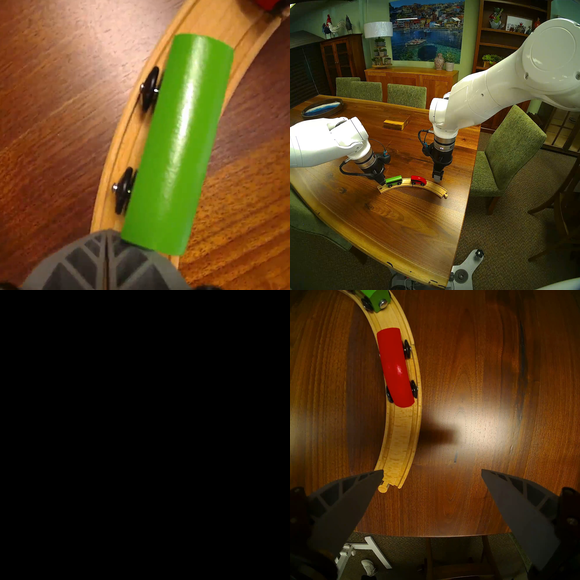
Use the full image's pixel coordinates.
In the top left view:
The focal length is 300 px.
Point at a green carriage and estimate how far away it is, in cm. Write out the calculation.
Position in the image: (178, 142)
Opposite edges: (142, 246), (198, 35)
Size in pixels = sqrt((198 - 142)**2 + (246 - 35)**2) = 218 px
Real size ~ 7.6 cm
Distance from the camera = focal length * real size / size in pixels = 300 * 7.6 / 218 = 10.5 cm
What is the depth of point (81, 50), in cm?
14.3
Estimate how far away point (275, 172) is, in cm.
13.8
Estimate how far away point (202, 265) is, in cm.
13.9
